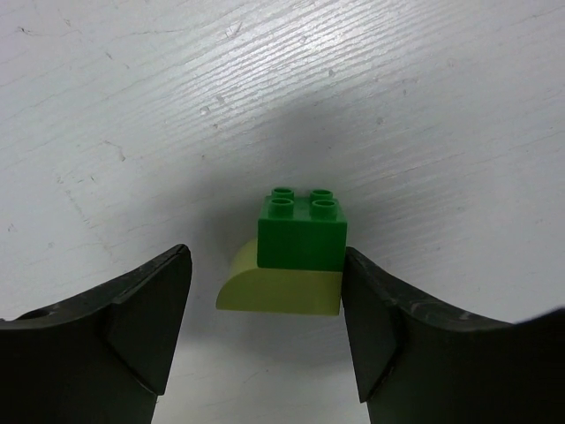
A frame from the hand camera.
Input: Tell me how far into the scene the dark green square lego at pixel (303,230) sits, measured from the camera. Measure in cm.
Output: About 12.1 centimeters from the camera.
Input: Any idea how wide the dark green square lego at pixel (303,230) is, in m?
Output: 0.031 meters wide.
